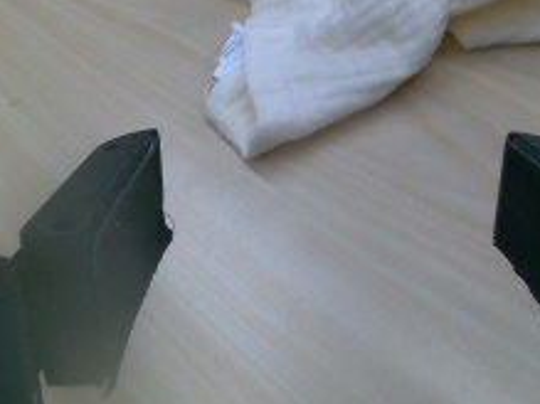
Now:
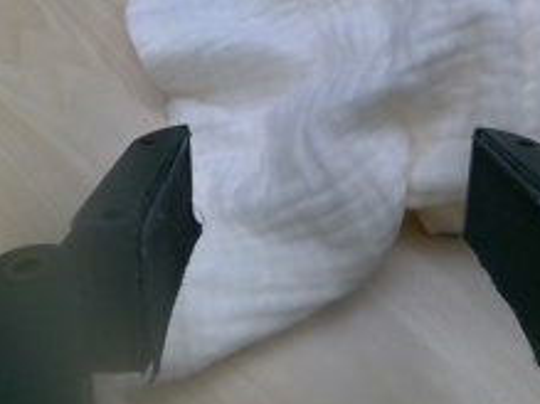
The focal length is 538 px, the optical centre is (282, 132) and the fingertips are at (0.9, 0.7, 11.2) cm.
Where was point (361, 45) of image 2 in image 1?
out of view
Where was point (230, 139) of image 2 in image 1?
[303, 6]
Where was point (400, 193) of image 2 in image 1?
out of view
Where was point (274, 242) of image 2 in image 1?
[352, 51]
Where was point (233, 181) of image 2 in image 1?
[314, 19]
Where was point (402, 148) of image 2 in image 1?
out of view
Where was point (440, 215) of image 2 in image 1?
[470, 30]
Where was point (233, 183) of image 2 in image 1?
[314, 20]
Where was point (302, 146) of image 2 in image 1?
out of view
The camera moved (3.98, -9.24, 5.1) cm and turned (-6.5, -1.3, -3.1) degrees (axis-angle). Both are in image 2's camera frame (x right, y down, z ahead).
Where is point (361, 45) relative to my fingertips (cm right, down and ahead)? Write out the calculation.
Match in image 1: out of view, so can't triangulate
Estimated depth ≈ 19.7 cm
Right of the camera = (x - centre x) × depth / focal length = (361 - 282) × 19.7 / 538 = 2.9 cm
Down from the camera = (y - centre y) × depth / focal length = (45 - 132) × 19.7 / 538 = -3.2 cm
Offset = (right, down, depth) - fingertips = (2.9, -3.2, 19.7) - (0.9, 0.7, 11.2) = (2.0, -3.9, 8.5) cm
If I closed now, would that point be between the fingertips? no
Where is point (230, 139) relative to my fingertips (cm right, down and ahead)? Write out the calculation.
Match in image 1: (303, 6)
Lens distortion: small
With the camera's turn undone = (303, 6) rotated by (6.5, 1.3, 3.1) degrees = (325, -59)
Parallax in y = -59 - 139 = -198 px
Pixels from centre = -59 - 132 = -191 px
Depth = (focal length × move down - pixels from centre × move ahead) / parallax = (538 × (-9.24) - (-191) × 5.1) / (-198) = (-4971.12 - (-974.1)) / (-198) = -3997.02 / (-198) = 20.2 cm
Right of the camera = (x - centre x) × depth / focal length = (230 - 282) × 20.2 / 538 = -2.0 cm
Down from the camera = (y - centre y) × depth / focal length = (139 - 132) × 20.2 / 538 = 0.3 cm
Offset = (right, down, depth) - fingertips = (-2.0, 0.3, 20.2) - (0.9, 0.7, 11.2) = (-2.9, -0.4, 9.0) cm
If I closed now, would that point be between the fingertips? no
